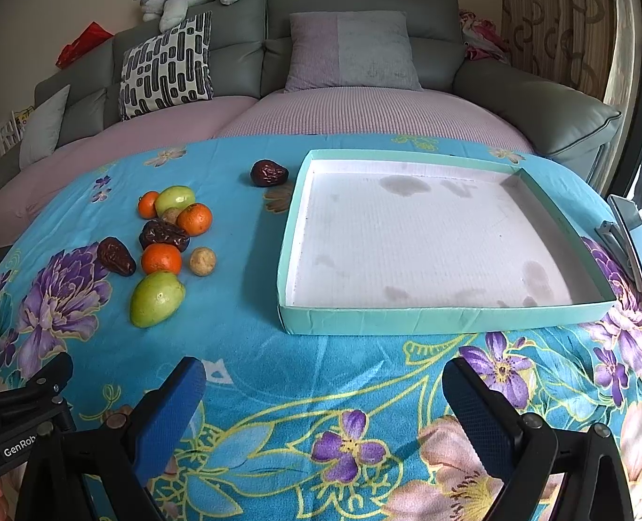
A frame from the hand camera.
Can you tell if the spot at pixel column 284, row 376 is more than 0.069 m away from the camera? Return JSON.
=> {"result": true}
Next, the distance between the spot at pixel column 339, row 479 and the spot at pixel column 284, row 376. Report lengths in m. Return JSON.
=> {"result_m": 0.071}
More than 0.11 m between the camera and the spot at pixel column 75, row 256? Return JSON.
=> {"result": true}
Is the spot at pixel column 325, row 294 out past 0.13 m from the camera? Return JSON.
=> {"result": true}
